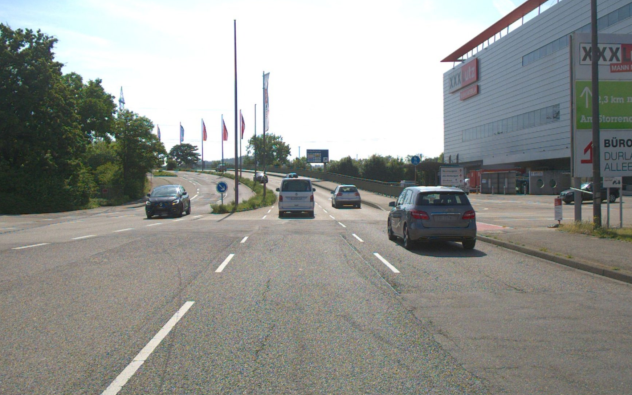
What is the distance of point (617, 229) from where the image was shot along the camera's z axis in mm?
16382

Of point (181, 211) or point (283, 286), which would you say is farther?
point (181, 211)

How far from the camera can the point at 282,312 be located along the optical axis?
7100 millimetres

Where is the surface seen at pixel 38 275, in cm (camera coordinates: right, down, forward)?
(-475, 127, 1008)

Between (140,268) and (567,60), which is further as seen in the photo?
(567,60)

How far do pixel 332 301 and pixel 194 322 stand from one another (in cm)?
196

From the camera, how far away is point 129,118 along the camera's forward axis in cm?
6631

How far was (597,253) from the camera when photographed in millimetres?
11932

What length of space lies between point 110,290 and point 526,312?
18.7 ft

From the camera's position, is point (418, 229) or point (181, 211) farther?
point (181, 211)

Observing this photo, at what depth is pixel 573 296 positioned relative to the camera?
8.05 meters

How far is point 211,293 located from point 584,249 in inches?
338

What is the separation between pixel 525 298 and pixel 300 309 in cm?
307

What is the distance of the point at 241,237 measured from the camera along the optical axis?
17409mm

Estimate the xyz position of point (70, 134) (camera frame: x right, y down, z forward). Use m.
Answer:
(-20.22, -4.96, 48.47)

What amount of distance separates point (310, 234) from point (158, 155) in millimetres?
55112

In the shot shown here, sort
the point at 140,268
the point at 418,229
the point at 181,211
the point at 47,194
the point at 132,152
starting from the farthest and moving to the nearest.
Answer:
the point at 132,152
the point at 47,194
the point at 181,211
the point at 418,229
the point at 140,268

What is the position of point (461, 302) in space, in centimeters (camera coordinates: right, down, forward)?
(188, 129, 755)

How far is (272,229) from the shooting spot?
66.1 feet

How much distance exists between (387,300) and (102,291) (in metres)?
4.13

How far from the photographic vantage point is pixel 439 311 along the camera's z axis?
708 centimetres

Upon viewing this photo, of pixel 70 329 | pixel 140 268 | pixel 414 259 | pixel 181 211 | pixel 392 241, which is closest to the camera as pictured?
pixel 70 329

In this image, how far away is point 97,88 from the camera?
201ft
